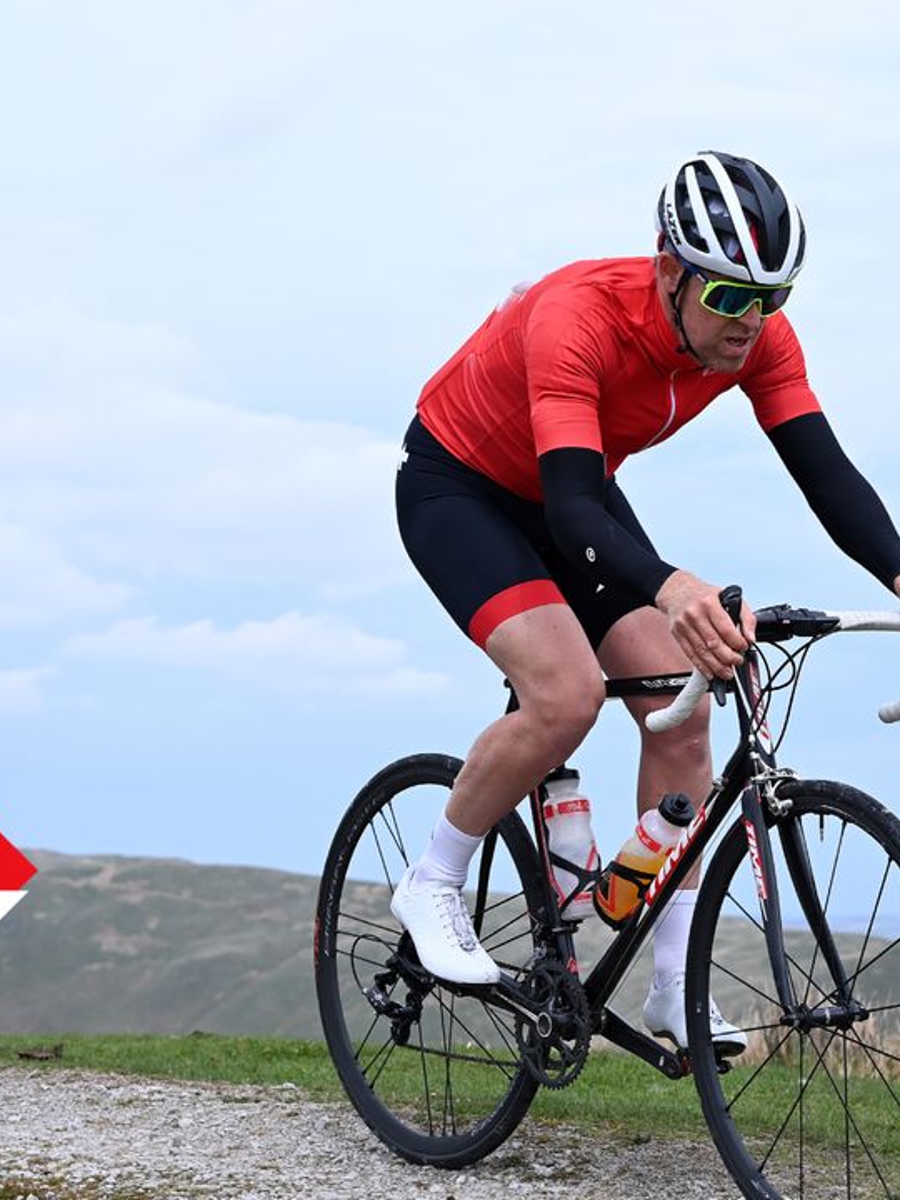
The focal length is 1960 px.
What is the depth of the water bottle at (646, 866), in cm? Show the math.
Edges: (681, 794), (604, 922)
Physical size ≈ 39.2 cm
Size in the image = √((681 − 604)² + (922 − 794)²) = 149 px
Distance = focal length × physical size / size in the image = 1960 × 39.2 / 149 = 515.7 cm
